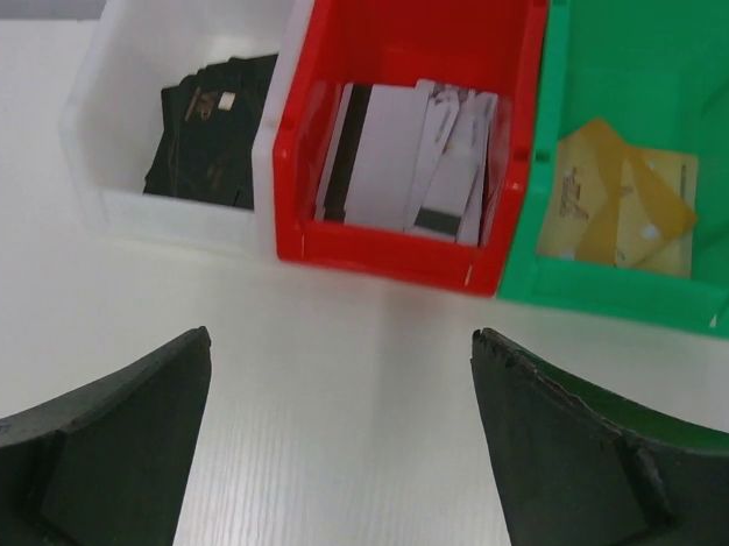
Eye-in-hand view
the green bin at (691, 70) left or right of hand = Right
the red bin at (465, 43) L-R distance from jaws = Right 7.8 cm
remaining stroke from the fingertips to the green bin at (691, 70) = 21.7 cm
the red bin at (465, 43) approach-axis distance ahead of gripper = 23.6 cm
